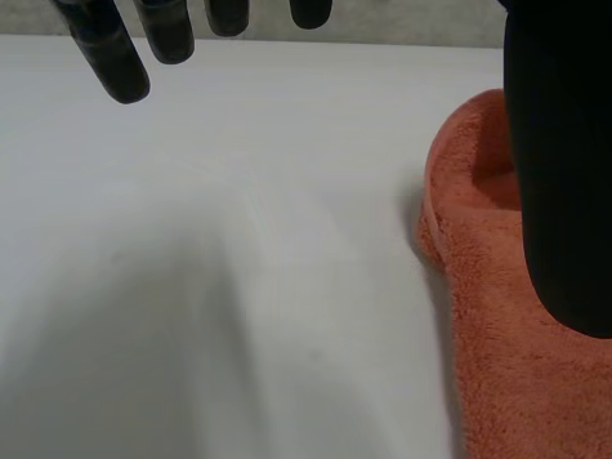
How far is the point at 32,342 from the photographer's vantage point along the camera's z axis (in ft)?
0.882

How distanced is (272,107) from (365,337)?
0.312 metres

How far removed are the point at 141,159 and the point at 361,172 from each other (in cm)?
18.5

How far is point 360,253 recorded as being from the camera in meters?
0.356

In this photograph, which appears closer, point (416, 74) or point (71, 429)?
point (71, 429)

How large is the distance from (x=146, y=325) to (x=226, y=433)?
0.264 ft

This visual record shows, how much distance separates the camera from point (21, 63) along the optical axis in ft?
1.808

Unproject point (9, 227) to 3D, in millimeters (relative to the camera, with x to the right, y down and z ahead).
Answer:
(-190, -1, 332)

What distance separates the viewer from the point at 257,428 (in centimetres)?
24.5

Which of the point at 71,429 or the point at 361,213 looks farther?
the point at 361,213

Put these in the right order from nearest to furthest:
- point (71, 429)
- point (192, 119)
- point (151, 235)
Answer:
point (71, 429) < point (151, 235) < point (192, 119)

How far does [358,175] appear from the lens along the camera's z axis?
17.32 inches

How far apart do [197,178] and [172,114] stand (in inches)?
4.60

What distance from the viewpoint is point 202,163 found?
1.395ft

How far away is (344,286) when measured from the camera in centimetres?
32.7

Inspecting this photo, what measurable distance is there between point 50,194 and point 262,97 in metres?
0.257

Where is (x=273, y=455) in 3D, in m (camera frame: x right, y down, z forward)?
(-0.015, 0.104, 0.235)

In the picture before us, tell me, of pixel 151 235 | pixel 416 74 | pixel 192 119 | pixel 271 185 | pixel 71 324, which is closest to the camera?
pixel 71 324

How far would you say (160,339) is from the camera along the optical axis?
0.917ft

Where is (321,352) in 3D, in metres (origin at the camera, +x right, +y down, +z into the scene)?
(0.009, 0.069, 0.284)

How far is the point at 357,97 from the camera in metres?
0.583

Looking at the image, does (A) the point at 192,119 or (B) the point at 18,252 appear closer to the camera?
(B) the point at 18,252

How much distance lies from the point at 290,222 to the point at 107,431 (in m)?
0.187
